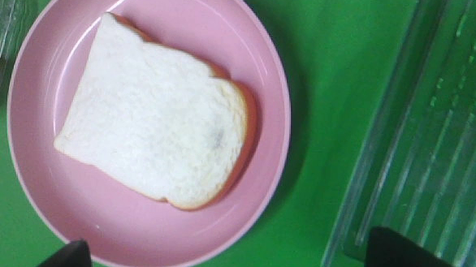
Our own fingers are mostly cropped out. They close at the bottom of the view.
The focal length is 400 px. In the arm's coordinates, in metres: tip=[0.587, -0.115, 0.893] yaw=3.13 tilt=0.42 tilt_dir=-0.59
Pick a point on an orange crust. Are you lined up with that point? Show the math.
Orange crust: pixel (247, 150)
Going straight down, the gripper lands at: (300, 173)
Gap right in the image ≈ -0.032 m
Gap up in the image ≈ 0.017 m
Image right, in the arm's axes = (cos(yaw), sin(yaw)) = (cos(3.13), sin(3.13)) = (-1.000, 0.012)
Image up, in the arm's axes = (-sin(yaw), cos(yaw)) = (-0.012, -1.000)
Move = gap right × image right + gap up × image up = -0.032 × (-1.000, 0.012) + 0.017 × (-0.012, -1.000) = (0.032, -0.017) m
Goal = tip + move = (0.587, -0.115) + (0.032, -0.017) = (0.619, -0.132) m
Length of the move = √(0.032² + (-0.017)²) = 0.036 m
Lined up (within 0.02 m)? 0.036 ≥ 0.02, so no
